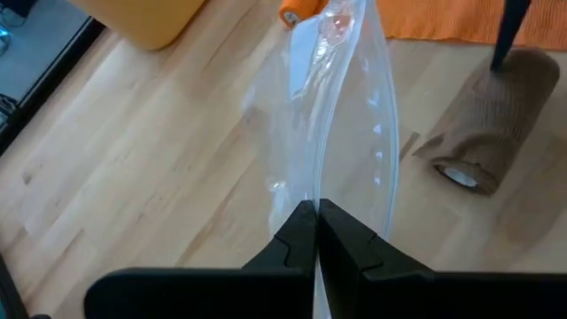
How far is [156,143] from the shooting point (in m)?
0.34

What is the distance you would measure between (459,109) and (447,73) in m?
0.04

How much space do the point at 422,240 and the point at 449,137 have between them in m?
0.08

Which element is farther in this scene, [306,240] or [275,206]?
[275,206]

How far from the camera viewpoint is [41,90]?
17.04 inches

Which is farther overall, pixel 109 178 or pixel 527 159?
pixel 109 178

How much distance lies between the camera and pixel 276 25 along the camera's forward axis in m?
0.33

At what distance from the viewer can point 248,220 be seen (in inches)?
10.71

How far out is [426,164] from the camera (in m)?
0.23

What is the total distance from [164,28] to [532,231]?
0.42 m

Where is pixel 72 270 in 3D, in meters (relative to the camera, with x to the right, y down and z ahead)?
(-0.244, 0.125, 0.325)

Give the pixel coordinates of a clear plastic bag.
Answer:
(332,133)

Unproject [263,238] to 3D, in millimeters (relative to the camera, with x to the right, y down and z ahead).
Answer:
(-20, 70, 262)

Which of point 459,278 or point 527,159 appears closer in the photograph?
point 459,278

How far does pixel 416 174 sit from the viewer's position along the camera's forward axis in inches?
9.22

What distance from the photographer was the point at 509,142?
190 mm

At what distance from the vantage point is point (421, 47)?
0.27 m

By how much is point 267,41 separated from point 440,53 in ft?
0.59
